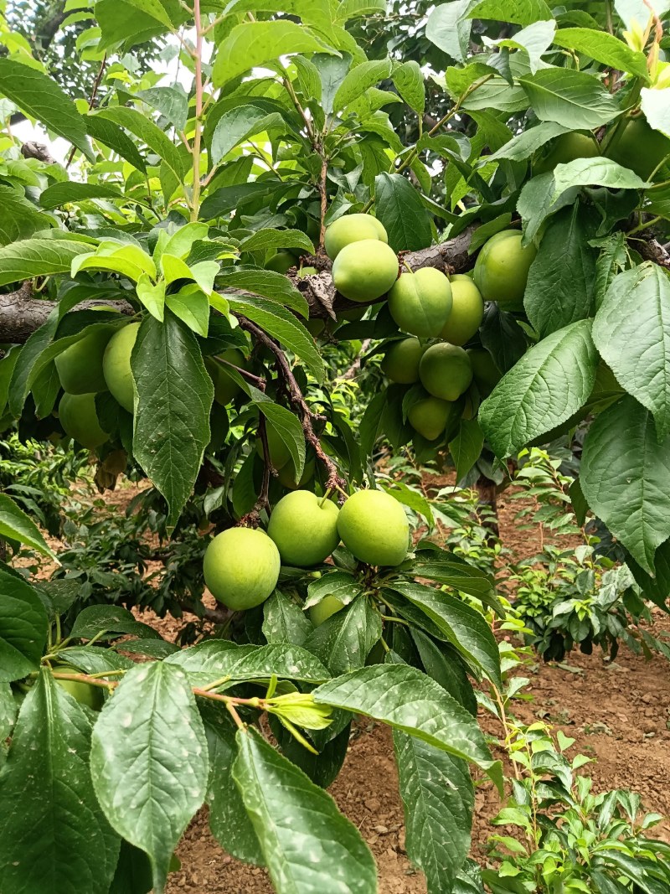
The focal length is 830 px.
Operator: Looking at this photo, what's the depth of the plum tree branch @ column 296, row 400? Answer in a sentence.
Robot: It's about 50.5 cm away.
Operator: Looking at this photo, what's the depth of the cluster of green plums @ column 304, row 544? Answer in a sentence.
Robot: It's about 48.5 cm away.
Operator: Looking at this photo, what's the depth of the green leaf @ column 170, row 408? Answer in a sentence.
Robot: It's about 39.4 cm away.
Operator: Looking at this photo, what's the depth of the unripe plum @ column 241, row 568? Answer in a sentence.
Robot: It's about 45.5 cm away.
